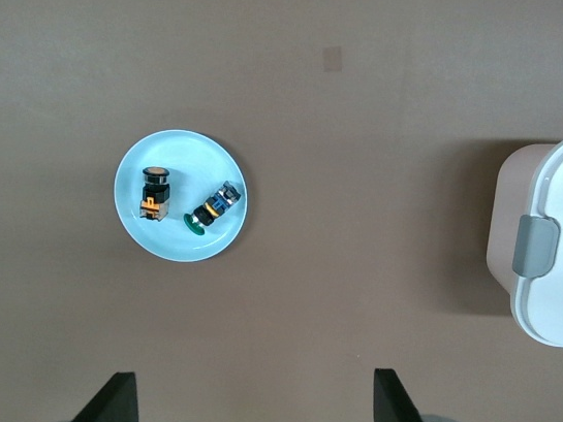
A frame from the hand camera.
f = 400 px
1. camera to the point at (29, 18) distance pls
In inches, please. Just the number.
20.6
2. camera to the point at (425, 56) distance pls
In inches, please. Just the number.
20.1
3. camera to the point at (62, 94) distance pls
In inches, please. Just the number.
21.4
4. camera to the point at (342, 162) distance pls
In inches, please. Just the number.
21.5
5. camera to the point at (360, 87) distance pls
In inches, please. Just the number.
20.6
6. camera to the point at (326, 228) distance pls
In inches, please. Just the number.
22.4
